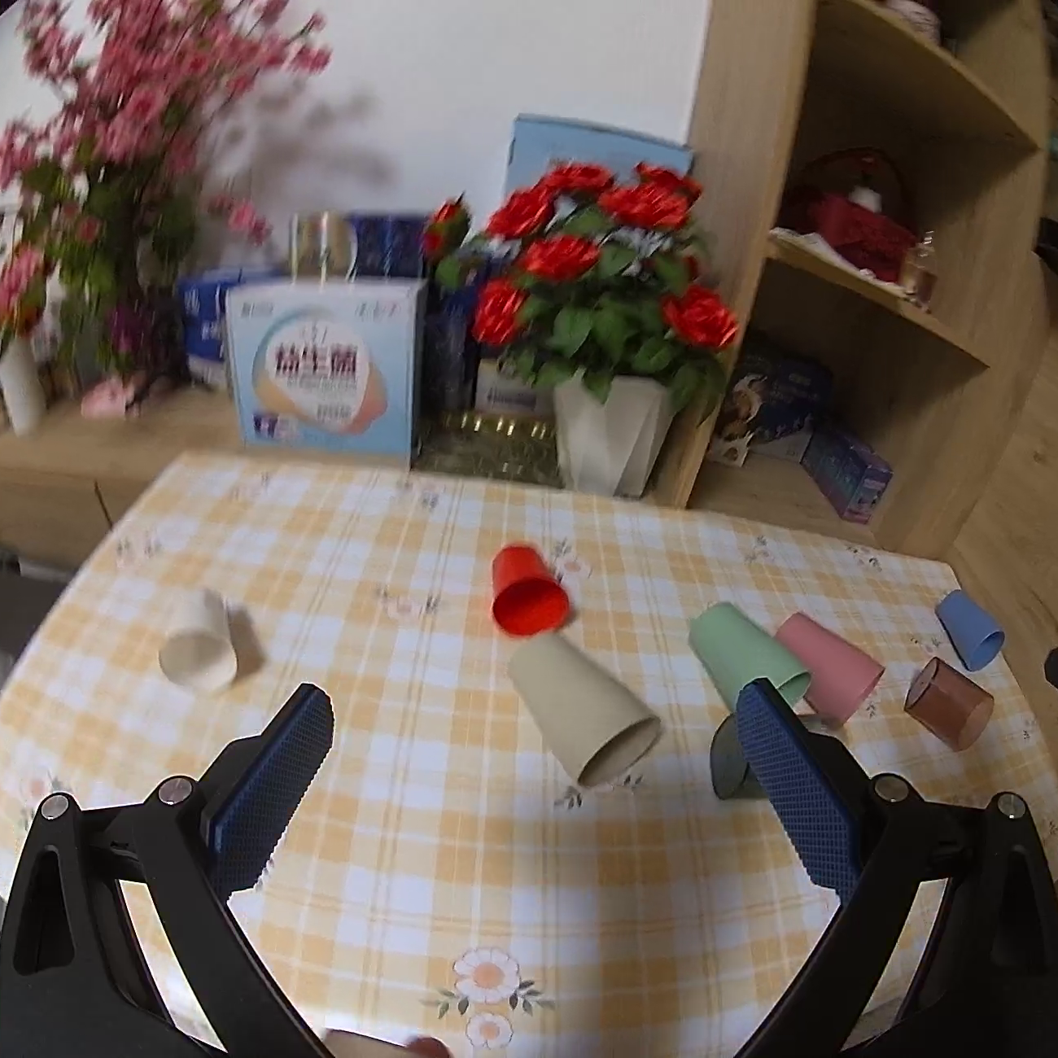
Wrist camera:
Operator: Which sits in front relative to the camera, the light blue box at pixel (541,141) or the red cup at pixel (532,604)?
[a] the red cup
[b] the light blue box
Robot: a
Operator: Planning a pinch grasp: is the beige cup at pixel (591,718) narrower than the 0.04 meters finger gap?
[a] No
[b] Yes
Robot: a
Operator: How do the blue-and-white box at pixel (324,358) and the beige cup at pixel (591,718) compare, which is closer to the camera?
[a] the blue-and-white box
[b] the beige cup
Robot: b
